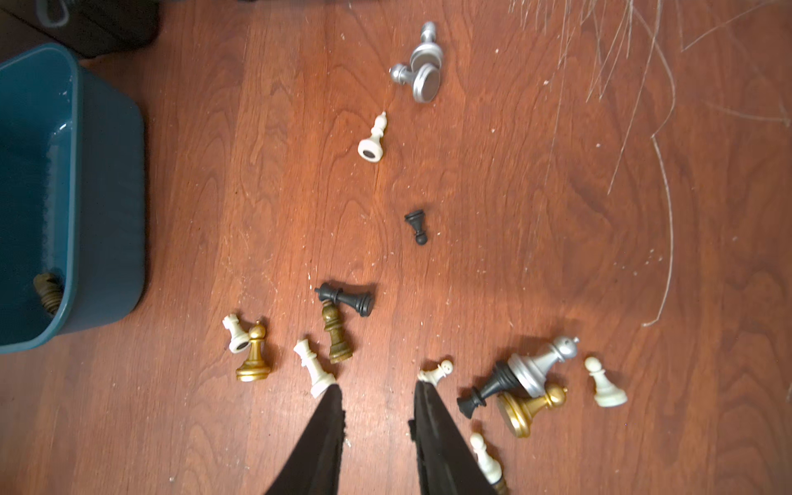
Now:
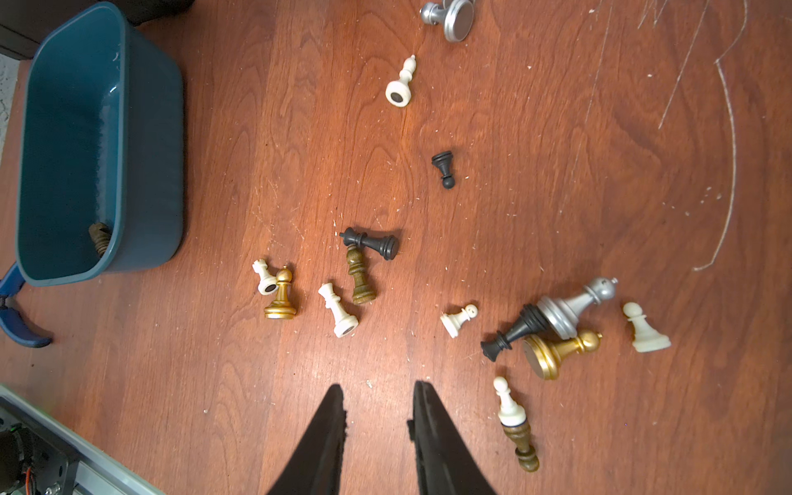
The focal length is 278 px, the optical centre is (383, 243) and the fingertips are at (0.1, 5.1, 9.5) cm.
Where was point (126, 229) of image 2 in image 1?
[81, 281]
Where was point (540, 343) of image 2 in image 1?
[511, 401]
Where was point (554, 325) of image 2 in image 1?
[523, 384]
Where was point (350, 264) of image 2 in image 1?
[325, 320]
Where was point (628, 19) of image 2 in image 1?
[578, 92]
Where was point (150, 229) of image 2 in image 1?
[108, 281]
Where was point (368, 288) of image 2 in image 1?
[345, 346]
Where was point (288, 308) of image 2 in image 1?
[262, 368]
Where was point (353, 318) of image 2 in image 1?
[330, 376]
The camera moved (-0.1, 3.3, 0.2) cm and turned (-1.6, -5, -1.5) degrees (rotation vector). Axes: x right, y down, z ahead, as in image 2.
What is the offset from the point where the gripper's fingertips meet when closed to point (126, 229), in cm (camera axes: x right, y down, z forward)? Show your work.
Same point in image 1: (81, 281)
Lens distortion: small, but non-square pixels can throw off triangulation
Depth ≈ 23.0 cm
Right of the camera = (x − centre x) × depth ÷ focal length = (126 − 383) × 23.0 ÷ 278 = -21.3 cm
Down from the camera = (y − centre y) × depth ÷ focal length = (229 − 243) × 23.0 ÷ 278 = -1.2 cm
Offset = (right, down, depth) − fingertips = (-21.3, -1.2, 23.0) − (0.1, 5.1, 9.5) = (-21.4, -6.3, 13.5) cm
Is that point where the fingertips would close? no
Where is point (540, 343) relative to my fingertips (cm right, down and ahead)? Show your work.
Same point in image 1: (511, 401)
Lens distortion: small
Without the rotation = (511, 401) rotated by (1.6, 5, 1.5) degrees = (535, 401)
Shift in y = 401 − 343 = 58 px
Pixels from centre = 401 − 243 = 158 px
Depth = (focal length × move down − pixels from centre × move ahead) ÷ shift = (278 × 3.3 − 158 × 0.2) ÷ 58 = (917.4 − 31.6) ÷ 58 = 885.8 ÷ 58 = 15.3 cm
Right of the camera ≈ 8.7 cm
Down from the camera ≈ 5.1 cm
Offset = (right, down, depth) − fingertips = (8.7, 5.1, 15.3) − (0.1, 5.1, 9.5) = (8.6, 0.0, 5.8) cm
Is that point where the fingertips would close? no
